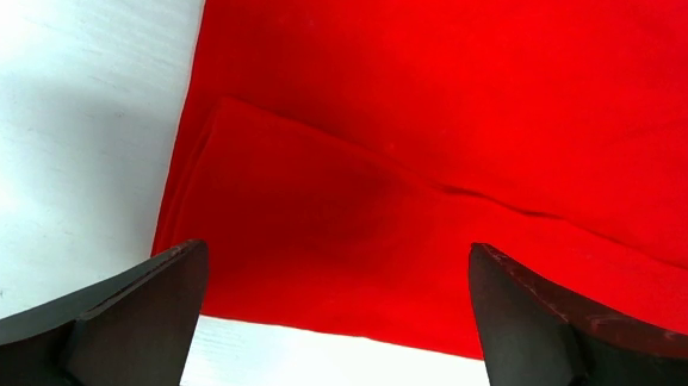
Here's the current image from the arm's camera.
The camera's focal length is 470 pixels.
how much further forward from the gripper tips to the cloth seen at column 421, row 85 Roughly 0.069 m
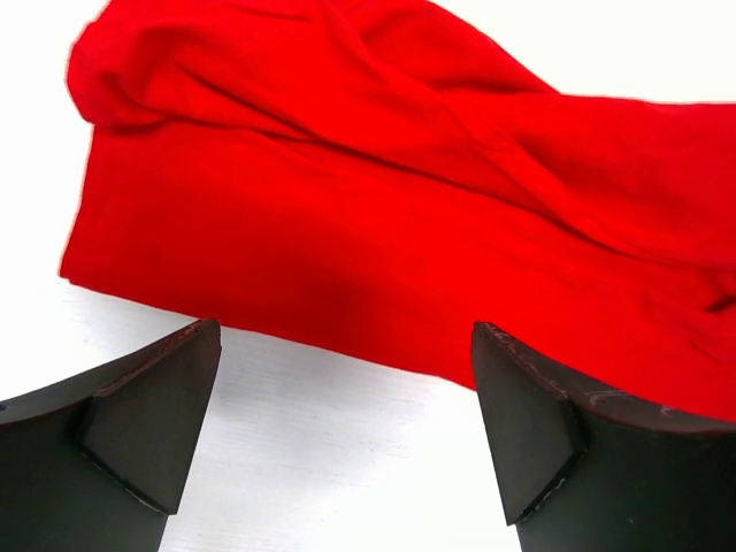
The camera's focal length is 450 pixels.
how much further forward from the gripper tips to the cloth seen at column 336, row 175 Roughly 0.110 m
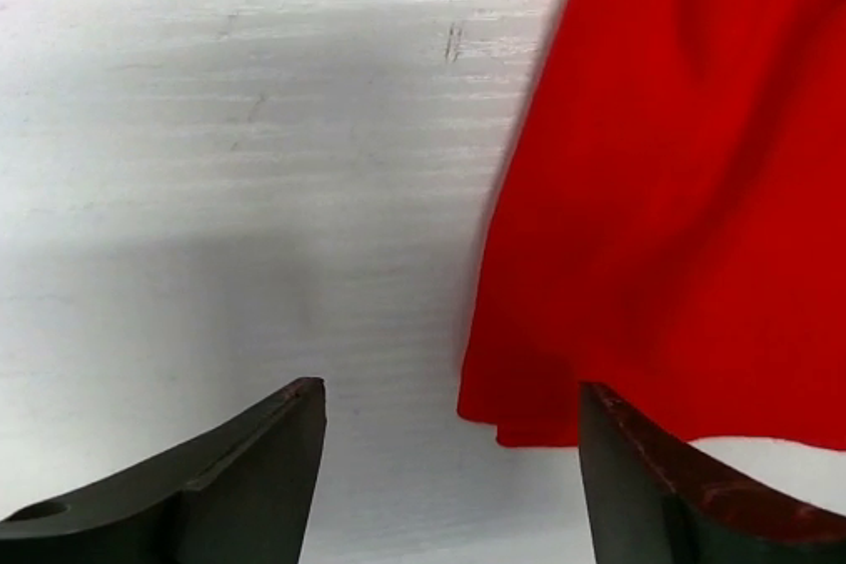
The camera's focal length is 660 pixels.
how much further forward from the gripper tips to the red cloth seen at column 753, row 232 Roughly 0.032 m
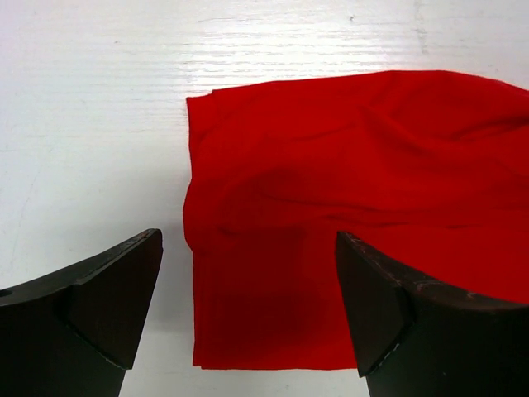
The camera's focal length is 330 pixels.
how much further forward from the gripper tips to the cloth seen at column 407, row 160 Roughly 0.045 m
